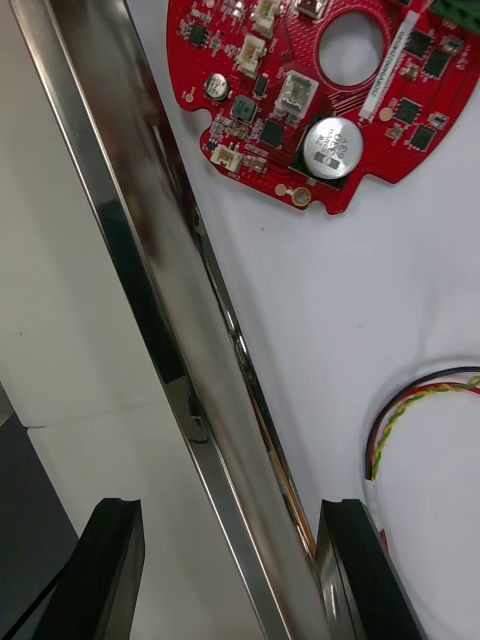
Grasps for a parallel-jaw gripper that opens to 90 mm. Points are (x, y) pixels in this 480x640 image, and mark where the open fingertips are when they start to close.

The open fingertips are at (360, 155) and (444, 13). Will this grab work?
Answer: No

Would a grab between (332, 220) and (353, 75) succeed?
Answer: Yes

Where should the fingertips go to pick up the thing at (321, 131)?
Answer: [[304, 83], [343, 212]]

